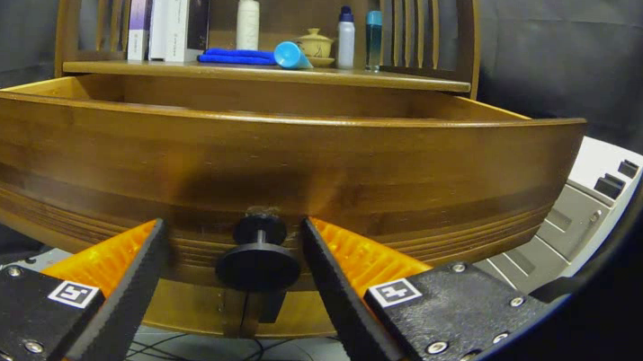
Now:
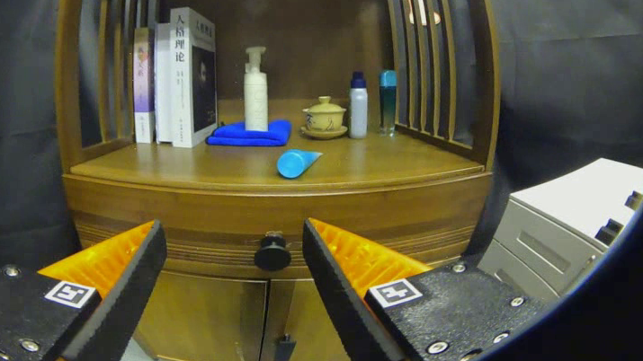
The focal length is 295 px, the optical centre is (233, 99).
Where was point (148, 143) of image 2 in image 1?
[140, 59]
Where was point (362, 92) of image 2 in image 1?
[350, 25]
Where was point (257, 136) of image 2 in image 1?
[248, 55]
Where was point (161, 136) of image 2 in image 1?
[153, 53]
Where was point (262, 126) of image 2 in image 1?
[252, 48]
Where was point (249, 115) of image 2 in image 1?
[240, 38]
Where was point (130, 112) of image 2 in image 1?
[125, 30]
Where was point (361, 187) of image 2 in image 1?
[351, 81]
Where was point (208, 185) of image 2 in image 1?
[203, 71]
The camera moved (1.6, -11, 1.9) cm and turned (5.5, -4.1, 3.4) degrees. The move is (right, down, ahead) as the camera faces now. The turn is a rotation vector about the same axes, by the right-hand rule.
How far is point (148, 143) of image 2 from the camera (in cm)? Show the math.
Same point in image 1: (140, 59)
Lens distortion: too large to triangulate
Estimated depth ≈ 50.6 cm
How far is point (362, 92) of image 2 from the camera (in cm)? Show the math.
Same point in image 1: (350, 25)
Lens distortion: too large to triangulate
Estimated depth ≈ 50.3 cm
